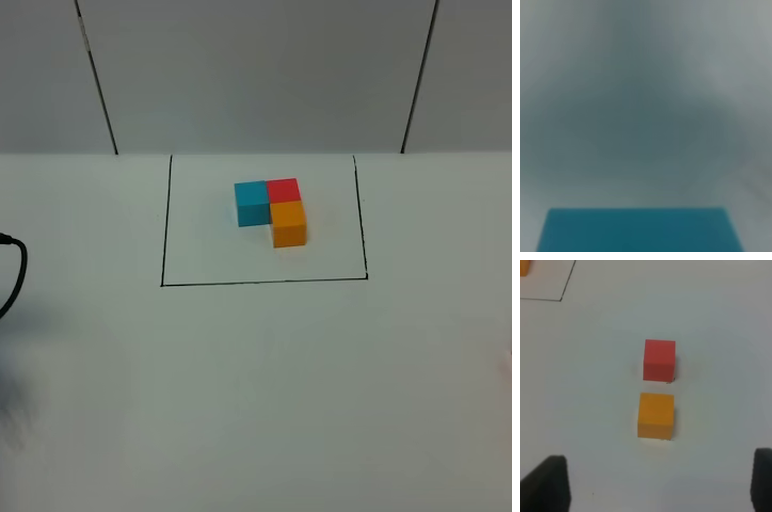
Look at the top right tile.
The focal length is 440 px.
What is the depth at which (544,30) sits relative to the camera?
0.562 ft

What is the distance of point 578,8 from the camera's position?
0.169 m

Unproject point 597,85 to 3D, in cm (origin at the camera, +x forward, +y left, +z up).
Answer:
(17.9, 2.0, 1.7)

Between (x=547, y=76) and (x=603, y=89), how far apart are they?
2.4 centimetres

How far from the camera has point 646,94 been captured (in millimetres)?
180

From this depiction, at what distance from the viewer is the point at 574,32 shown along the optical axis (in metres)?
0.172

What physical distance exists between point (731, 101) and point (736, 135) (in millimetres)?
14

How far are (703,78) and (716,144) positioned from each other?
28 millimetres

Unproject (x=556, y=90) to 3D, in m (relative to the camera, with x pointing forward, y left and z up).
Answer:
(0.179, 0.037, 0.014)

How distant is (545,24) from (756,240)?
0.124m

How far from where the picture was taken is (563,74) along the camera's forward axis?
17.7cm

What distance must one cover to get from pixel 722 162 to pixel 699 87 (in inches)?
1.31

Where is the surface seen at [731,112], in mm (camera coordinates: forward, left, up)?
(181, -35, 6)

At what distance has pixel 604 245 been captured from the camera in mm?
104

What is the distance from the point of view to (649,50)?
0.175 metres

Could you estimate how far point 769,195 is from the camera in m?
0.187

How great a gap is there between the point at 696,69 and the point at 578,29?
0.162ft

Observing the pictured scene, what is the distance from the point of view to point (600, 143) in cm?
18.3
